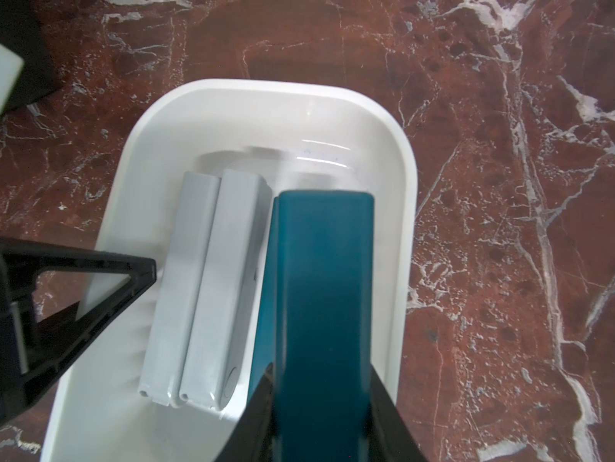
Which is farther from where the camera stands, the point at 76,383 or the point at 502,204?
the point at 502,204

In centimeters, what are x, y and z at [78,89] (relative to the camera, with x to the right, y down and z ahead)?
(-20.4, -11.8, 23.8)

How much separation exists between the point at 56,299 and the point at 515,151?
1.245 feet

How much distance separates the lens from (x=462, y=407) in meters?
0.178

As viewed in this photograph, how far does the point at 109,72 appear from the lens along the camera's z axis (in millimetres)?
237

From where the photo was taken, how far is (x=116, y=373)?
0.538ft

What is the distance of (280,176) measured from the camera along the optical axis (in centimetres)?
20.8

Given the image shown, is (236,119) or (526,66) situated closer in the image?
(236,119)

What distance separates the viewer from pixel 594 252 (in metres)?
0.184

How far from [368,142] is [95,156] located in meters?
0.228

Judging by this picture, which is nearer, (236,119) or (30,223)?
(236,119)

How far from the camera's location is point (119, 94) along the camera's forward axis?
23.4 cm

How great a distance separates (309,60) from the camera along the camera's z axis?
223 mm

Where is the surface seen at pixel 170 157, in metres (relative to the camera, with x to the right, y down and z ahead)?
(-0.091, -0.045, 0.175)

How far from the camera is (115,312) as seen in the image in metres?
0.149

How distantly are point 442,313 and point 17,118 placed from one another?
1.278ft

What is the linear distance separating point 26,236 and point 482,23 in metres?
0.418

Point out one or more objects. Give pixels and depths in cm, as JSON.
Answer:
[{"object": "held teal bar", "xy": [324, 280], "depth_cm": 7.1}]
